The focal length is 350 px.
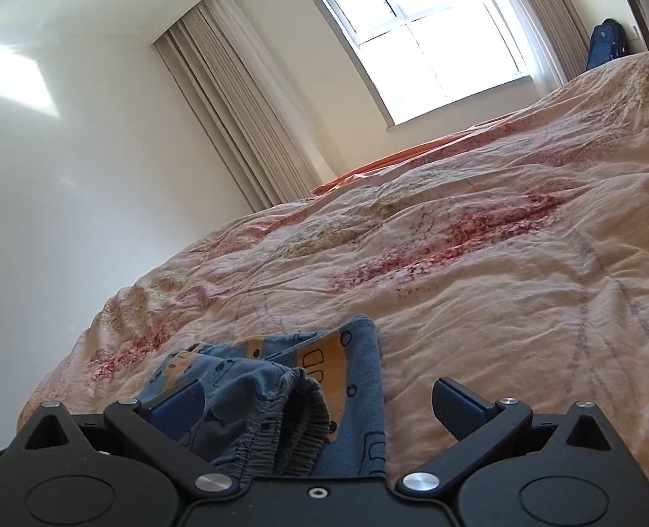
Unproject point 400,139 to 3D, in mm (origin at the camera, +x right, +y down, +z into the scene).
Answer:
(599, -989, 2654)

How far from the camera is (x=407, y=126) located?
258.9 cm

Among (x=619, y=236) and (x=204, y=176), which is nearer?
(x=619, y=236)

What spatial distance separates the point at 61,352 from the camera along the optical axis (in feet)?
4.06

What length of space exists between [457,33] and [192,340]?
3538mm

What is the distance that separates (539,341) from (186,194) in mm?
2578

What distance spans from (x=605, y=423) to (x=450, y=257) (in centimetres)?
23.5

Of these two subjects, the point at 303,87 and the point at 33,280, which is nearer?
the point at 33,280

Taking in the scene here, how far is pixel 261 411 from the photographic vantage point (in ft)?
0.57

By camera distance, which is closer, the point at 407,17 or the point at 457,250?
the point at 457,250

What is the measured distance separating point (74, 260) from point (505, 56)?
3779 mm

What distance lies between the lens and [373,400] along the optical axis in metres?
0.19

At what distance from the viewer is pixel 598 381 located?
0.378ft

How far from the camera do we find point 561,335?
14.8 cm

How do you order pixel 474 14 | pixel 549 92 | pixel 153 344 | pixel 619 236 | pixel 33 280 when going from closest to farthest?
pixel 619 236 < pixel 153 344 < pixel 33 280 < pixel 549 92 < pixel 474 14

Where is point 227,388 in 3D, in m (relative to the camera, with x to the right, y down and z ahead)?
(-0.055, 0.071, 0.188)

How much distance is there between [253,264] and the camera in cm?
58.8

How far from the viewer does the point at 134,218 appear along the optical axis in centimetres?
191.2

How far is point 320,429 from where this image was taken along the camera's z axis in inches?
6.93

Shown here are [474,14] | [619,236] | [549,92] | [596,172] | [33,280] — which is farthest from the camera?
[474,14]

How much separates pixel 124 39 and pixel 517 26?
314.8 cm

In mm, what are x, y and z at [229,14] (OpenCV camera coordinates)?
(-770, -2107, 2354)

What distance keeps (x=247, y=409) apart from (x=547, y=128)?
55.8cm
